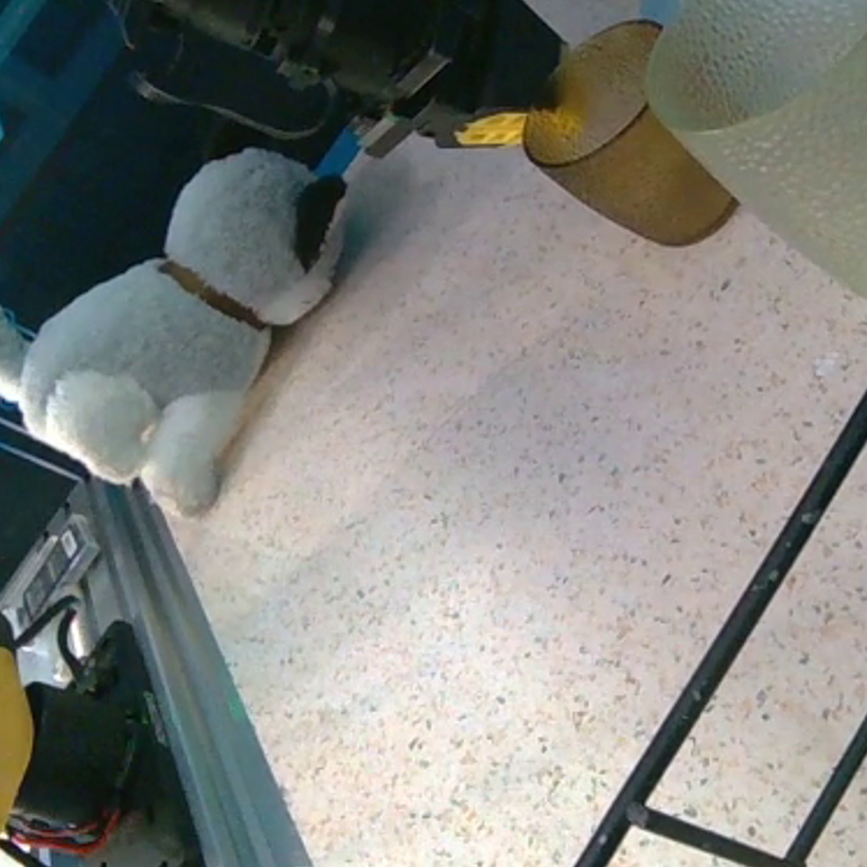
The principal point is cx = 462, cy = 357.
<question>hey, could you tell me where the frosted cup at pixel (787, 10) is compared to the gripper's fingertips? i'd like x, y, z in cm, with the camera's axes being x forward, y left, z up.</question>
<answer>(17.7, -9.6, 13.8)</answer>
